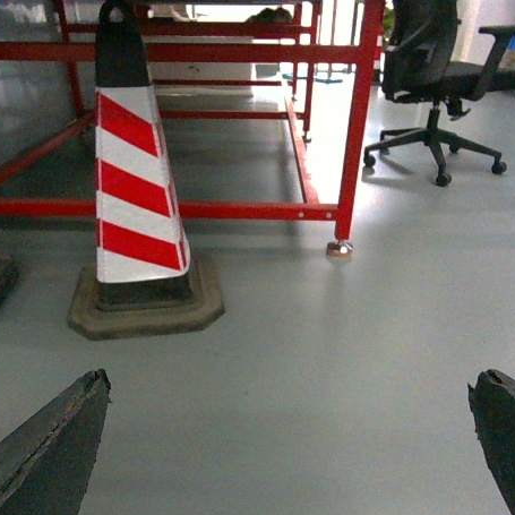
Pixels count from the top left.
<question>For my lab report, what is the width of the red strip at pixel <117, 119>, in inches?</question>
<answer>2.2</answer>
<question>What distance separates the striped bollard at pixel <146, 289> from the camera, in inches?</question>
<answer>41.8</answer>
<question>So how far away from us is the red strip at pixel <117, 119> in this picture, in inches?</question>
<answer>35.8</answer>
